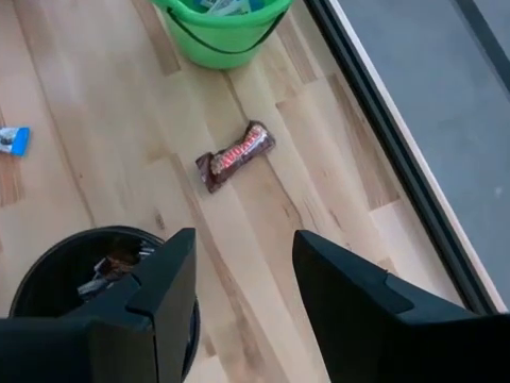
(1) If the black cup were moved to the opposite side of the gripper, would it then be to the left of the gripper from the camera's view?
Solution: No.
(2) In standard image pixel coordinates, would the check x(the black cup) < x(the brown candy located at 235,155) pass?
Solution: Yes.
